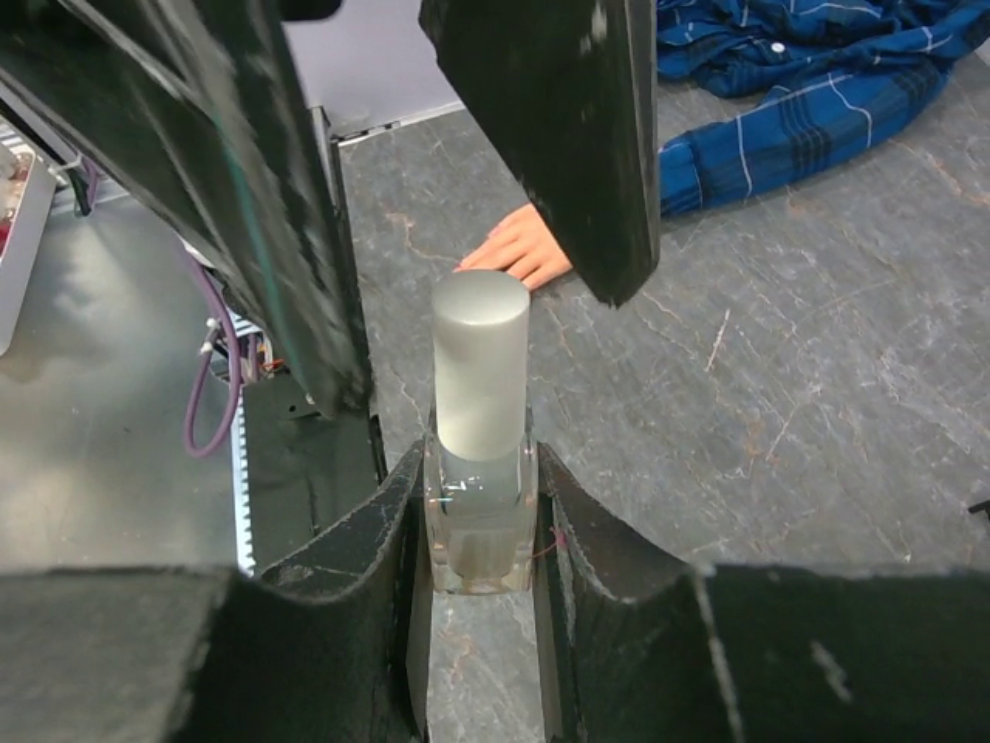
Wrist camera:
Where is the small bottle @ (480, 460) located with respect to the camera? Answer as x, y, z in centimetres, with axes x right, y up, z forward. (-0.2, -1.5, 10.4)
